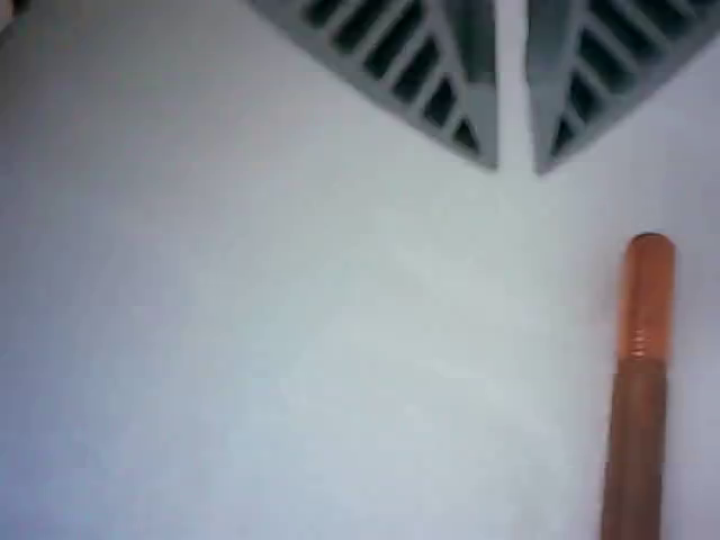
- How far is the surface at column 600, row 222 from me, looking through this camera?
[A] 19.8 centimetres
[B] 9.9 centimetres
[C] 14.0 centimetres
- A
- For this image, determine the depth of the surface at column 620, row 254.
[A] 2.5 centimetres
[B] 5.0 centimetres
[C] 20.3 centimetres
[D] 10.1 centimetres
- C
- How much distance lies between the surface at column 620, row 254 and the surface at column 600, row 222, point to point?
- 1.7 centimetres
